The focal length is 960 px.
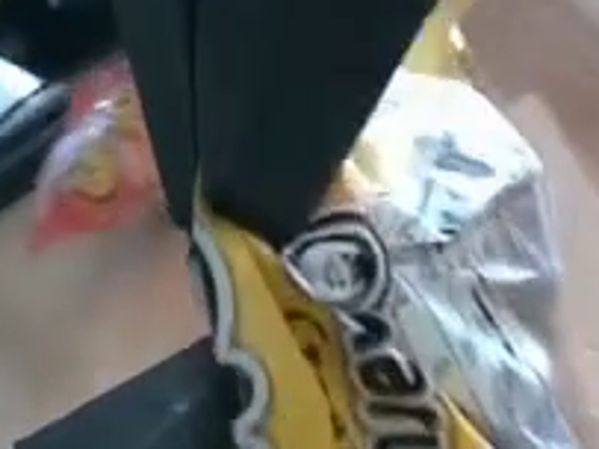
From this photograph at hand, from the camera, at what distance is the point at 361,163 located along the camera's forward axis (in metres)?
0.116

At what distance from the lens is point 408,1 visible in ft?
0.387

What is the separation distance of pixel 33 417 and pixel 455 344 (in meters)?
0.292

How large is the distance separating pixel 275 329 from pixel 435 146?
0.040m

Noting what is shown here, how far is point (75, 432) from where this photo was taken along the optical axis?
79mm

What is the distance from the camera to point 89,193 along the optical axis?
15.67 inches

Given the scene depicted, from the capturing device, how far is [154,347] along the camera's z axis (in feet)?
1.145

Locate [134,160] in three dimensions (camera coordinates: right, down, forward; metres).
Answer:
(-0.066, -0.026, 0.395)

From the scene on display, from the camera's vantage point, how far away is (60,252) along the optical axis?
0.479 m

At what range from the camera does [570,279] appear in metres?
0.240

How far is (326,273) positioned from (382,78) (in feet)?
0.087

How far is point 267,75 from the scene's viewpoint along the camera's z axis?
0.105 m

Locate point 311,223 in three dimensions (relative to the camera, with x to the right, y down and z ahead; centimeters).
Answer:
(0.2, 0.0, 10.5)

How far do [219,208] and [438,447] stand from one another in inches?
1.32

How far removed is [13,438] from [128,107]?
0.491 ft

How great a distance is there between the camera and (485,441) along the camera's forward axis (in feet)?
0.324

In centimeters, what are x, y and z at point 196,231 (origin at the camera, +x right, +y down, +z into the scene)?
(-1.1, 0.1, 10.3)

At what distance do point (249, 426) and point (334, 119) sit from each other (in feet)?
0.117
